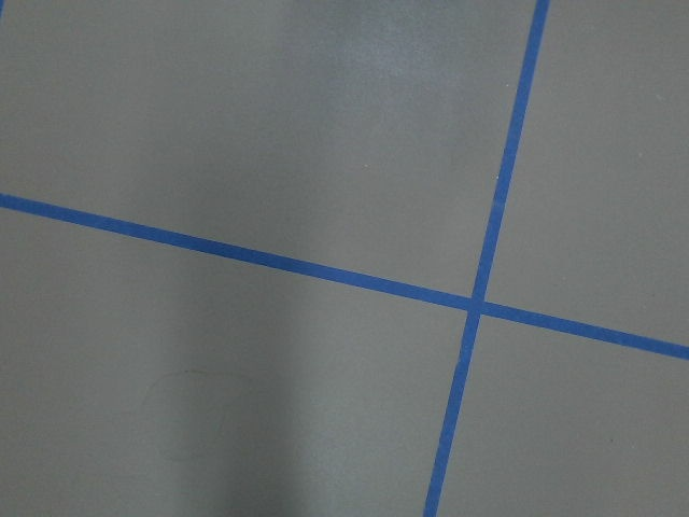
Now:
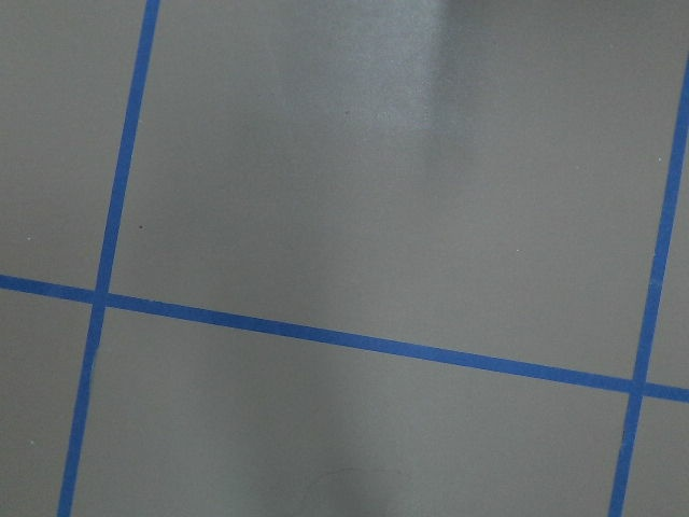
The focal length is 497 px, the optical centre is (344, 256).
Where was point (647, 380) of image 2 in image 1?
[485, 299]
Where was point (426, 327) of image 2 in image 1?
[275, 237]
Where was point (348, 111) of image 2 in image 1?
[208, 21]
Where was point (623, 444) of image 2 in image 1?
[460, 359]
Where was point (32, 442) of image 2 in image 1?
out of view
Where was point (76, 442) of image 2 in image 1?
out of view
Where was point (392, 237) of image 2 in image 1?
[245, 147]
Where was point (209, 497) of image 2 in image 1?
[54, 393]
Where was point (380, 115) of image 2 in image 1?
[239, 27]
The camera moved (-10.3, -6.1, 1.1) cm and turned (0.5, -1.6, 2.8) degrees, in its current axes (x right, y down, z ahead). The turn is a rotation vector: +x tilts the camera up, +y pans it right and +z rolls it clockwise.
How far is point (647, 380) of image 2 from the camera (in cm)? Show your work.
Same point in image 1: (485, 299)
Lens distortion: small
With the camera's turn undone = (485, 299) rotated by (-0.5, 1.6, -2.8) degrees = (502, 296)
Shift in x = 502 - 647 = -145 px
Pixels from centre = 502 - 344 = 158 px
Depth = (focal length × move right - pixels from centre × move ahead) / shift = (497 × (-10.3) - 158 × 1.1) / (-145) = (-5119.1 - 173.8) / (-145) = -5292.9 / (-145) = 36.5 cm
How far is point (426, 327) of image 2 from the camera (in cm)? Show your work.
Same point in image 1: (275, 237)
Lens distortion: small
With the camera's turn undone = (275, 237) rotated by (-0.5, 1.6, -2.8) degrees = (288, 244)
Shift in x = 288 - 426 = -138 px
Pixels from centre = 288 - 344 = -56 px
Depth = (focal length × move right - pixels from centre × move ahead) / shift = (497 × (-10.3) - (-56) × 1.1) / (-138) = (-5119.1 - (-61.6)) / (-138) = -5057.5 / (-138) = 36.6 cm
